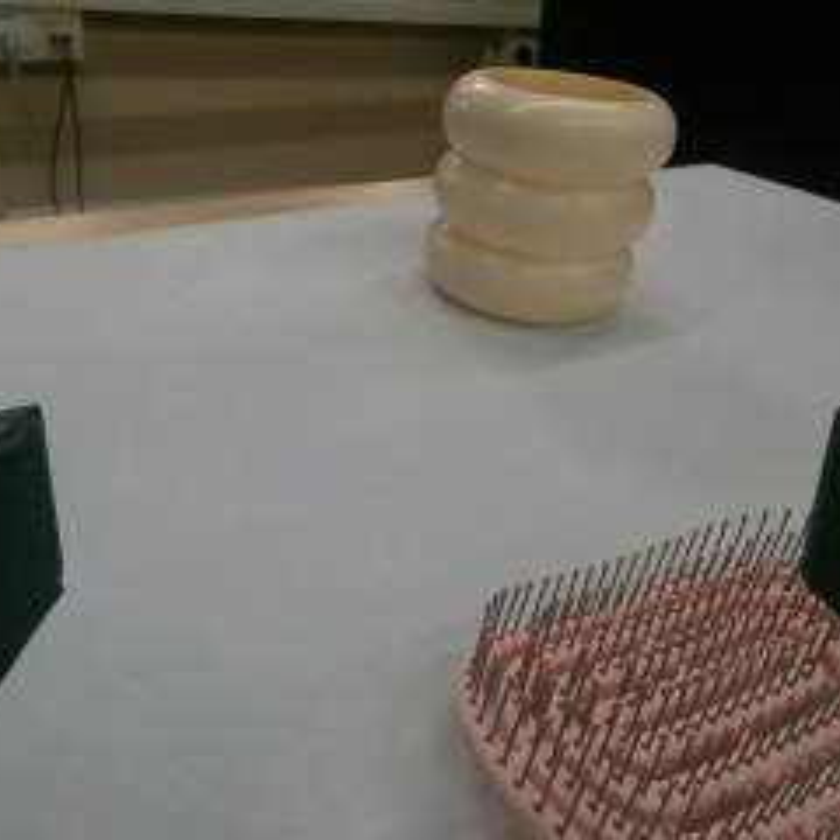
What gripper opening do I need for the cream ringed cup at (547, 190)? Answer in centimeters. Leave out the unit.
9.8
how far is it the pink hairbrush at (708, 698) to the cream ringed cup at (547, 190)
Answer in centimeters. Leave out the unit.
22.2
